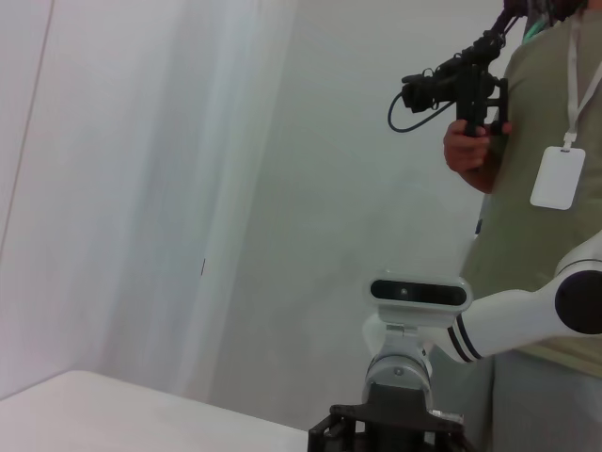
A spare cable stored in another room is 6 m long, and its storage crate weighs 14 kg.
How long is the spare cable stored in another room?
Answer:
6 m
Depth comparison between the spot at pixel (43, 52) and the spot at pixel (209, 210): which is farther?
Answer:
The spot at pixel (209, 210) is farther.
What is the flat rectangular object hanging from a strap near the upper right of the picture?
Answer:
It is a white badge or card holder on a lanyard.
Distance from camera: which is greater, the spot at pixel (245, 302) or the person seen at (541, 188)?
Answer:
My answer is the spot at pixel (245, 302).
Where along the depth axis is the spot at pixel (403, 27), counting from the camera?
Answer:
That's 155 cm.
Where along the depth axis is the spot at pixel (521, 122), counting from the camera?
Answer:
Maybe 89 cm.
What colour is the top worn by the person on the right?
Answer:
Olive or khaki green
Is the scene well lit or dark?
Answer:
The scene is well lit, with bright, pale surroundings.
